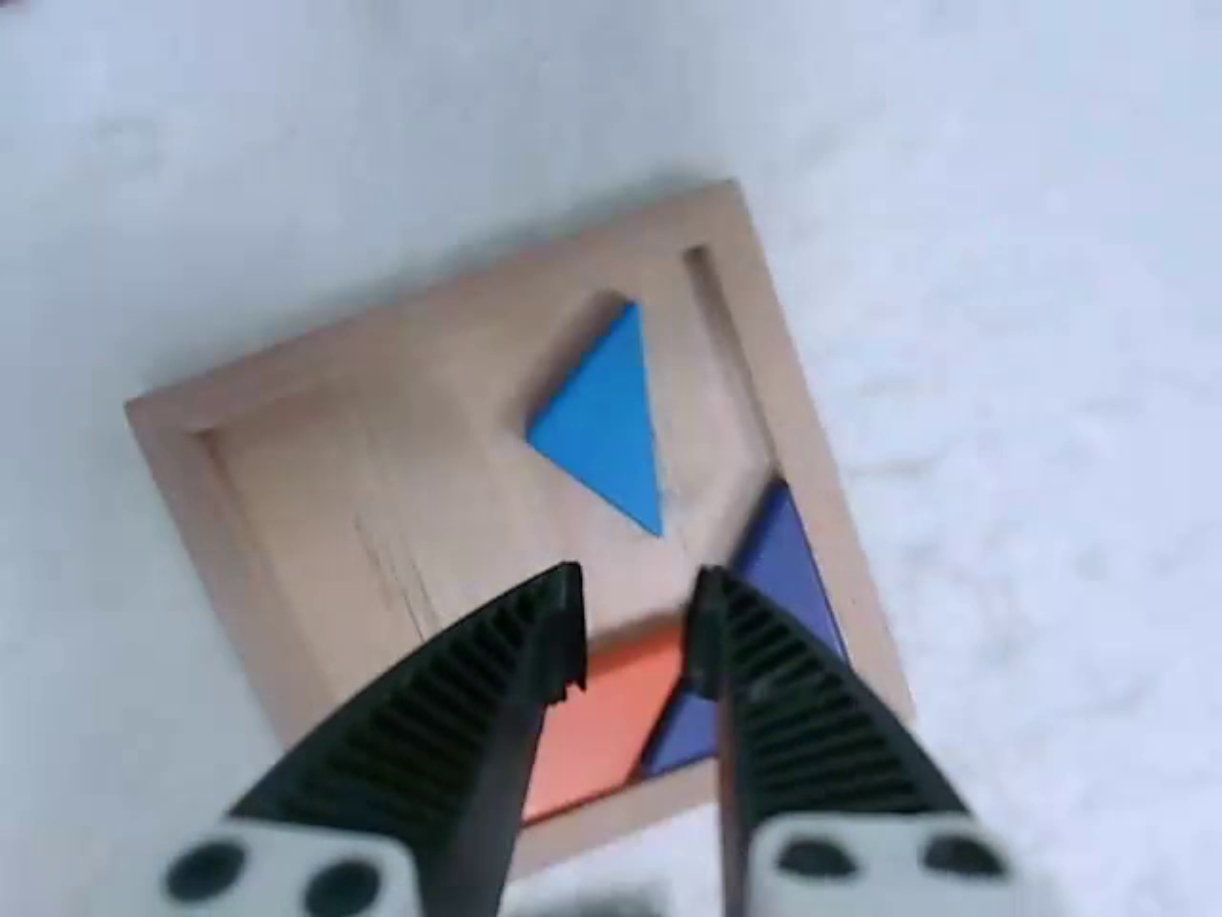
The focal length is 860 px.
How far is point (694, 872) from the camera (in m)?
0.188
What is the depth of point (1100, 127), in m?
0.171
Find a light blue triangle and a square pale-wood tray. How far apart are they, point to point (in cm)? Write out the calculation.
Light blue triangle: pixel (608, 421), depth ≈ 16.2 cm
Square pale-wood tray: pixel (172, 478), depth ≈ 15.5 cm
Difference in the image plane ≈ 7.9 cm
Depth difference = 16.2 − 15.5 = 0.7 cm
Distance = √(difference in the image plane² + depth difference²) = √(7.9² + 0.7²) = 7.9 cm
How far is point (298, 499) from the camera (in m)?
0.164
